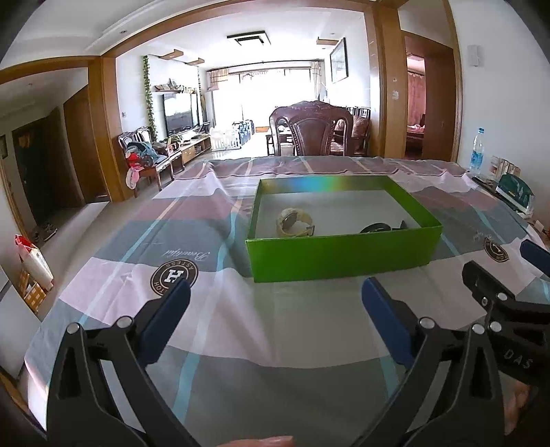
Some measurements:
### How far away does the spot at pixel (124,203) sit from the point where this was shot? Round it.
253 centimeters

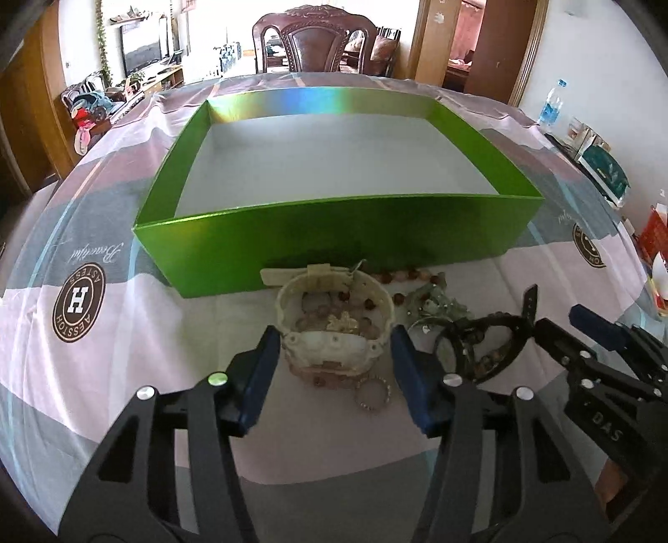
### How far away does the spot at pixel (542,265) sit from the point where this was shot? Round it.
21 centimeters

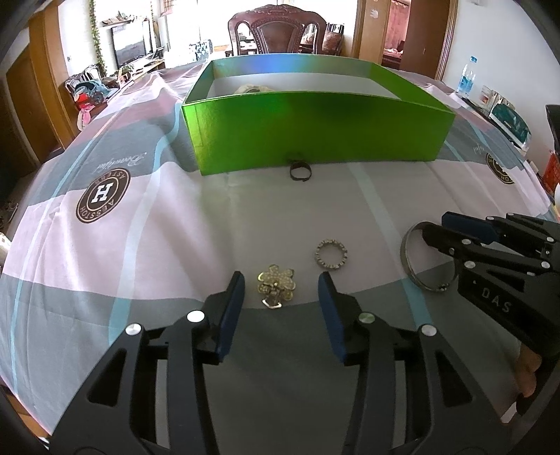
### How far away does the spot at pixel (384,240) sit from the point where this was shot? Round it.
15 centimeters

